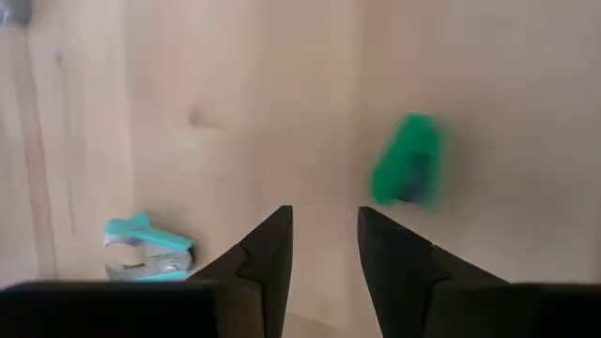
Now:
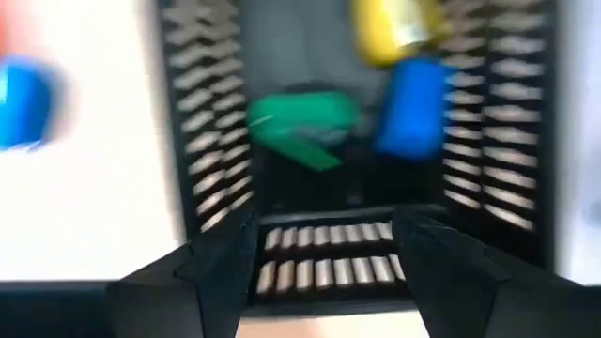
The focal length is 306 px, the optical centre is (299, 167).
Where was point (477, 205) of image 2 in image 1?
out of view
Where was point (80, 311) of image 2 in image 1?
on the gripper
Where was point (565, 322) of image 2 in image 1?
on the gripper
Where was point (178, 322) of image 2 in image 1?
on the gripper
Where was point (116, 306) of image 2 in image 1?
on the gripper
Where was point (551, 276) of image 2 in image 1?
on the gripper
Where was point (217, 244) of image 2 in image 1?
on the gripper
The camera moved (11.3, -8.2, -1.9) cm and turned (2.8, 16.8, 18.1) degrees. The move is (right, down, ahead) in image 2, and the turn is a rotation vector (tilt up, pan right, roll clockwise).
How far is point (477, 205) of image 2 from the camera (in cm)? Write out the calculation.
Same point in image 1: out of view, so can't triangulate
Depth by eye ≈ 11.2 cm
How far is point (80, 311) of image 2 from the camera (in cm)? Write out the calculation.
Same point in image 1: it moves with the camera, so can't triangulate
Depth by eye ≈ 3.3 cm
